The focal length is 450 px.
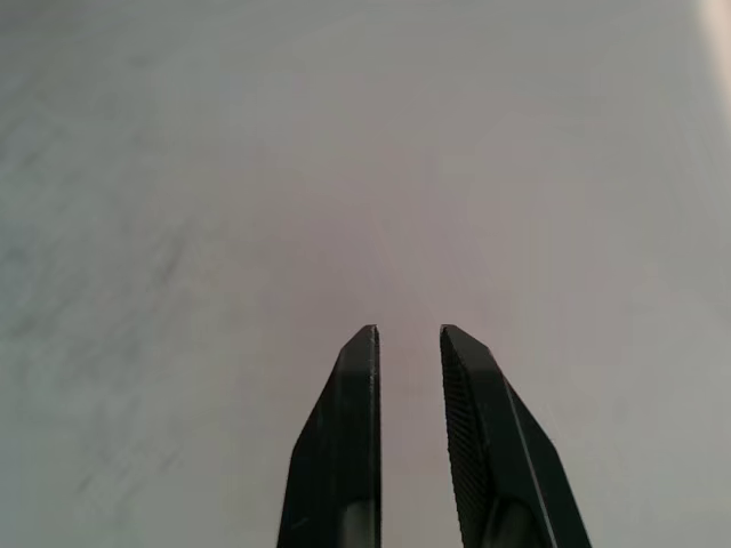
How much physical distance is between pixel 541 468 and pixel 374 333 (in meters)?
0.042

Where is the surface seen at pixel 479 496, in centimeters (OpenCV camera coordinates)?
(1.8, 3.3, 6.6)

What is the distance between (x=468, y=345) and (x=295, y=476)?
0.043 metres

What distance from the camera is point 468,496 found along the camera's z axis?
2.81 inches

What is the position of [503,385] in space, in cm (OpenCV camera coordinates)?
(2.4, 1.9, 7.7)

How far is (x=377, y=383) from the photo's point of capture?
7.9 centimetres

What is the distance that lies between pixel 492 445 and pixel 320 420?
27 millimetres

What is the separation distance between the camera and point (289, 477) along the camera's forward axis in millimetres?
65

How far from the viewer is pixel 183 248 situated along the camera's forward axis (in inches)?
5.47

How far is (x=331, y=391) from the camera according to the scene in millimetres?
77

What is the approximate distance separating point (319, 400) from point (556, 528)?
39 mm

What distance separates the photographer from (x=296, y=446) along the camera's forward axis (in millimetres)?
70

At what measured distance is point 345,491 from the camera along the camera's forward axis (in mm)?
60

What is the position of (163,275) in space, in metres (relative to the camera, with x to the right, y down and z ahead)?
(-0.059, 0.001, 0.135)

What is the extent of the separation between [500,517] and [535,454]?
1.1cm

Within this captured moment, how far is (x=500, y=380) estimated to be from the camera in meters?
0.078

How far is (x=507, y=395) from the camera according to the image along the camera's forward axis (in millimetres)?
75
